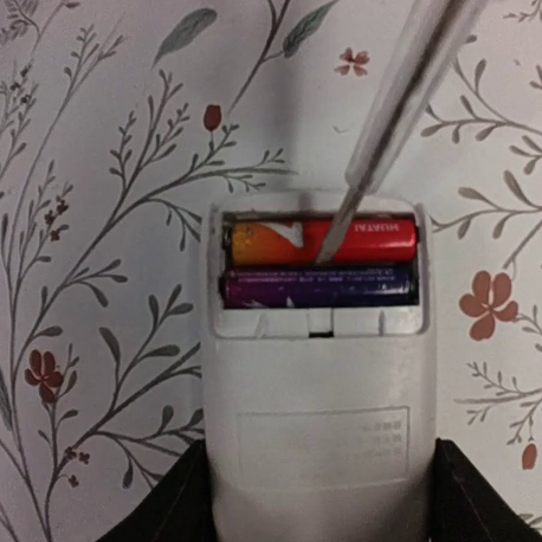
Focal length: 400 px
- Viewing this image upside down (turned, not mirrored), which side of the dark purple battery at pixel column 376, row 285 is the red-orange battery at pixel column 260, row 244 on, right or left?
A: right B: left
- A
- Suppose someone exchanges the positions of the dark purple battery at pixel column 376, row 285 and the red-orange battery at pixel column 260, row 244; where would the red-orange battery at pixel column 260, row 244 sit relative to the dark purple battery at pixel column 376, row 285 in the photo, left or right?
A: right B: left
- A
